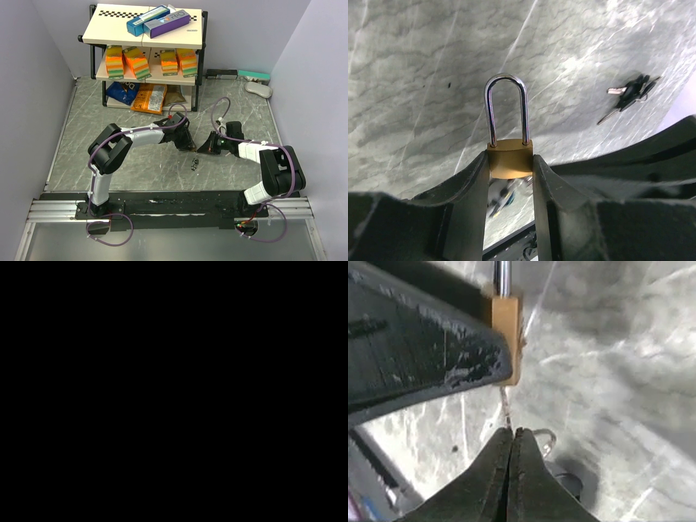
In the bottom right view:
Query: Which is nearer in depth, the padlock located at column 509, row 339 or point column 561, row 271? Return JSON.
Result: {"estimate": "padlock located at column 509, row 339"}
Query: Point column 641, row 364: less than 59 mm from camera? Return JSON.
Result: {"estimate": false}
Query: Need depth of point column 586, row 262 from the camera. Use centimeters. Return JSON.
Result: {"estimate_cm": 15.4}
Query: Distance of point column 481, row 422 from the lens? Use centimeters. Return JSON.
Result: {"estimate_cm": 24.5}
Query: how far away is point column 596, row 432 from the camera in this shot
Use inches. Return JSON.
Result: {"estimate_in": 6.9}
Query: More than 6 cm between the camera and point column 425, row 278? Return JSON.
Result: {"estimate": true}
